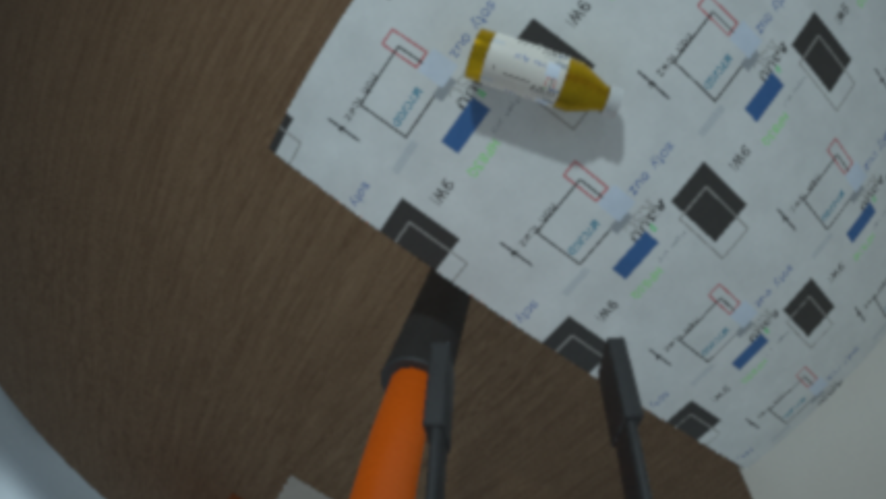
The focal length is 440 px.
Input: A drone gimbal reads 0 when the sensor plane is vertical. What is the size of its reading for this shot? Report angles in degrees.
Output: 66
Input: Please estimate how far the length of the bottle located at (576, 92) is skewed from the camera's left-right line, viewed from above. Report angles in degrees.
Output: 16
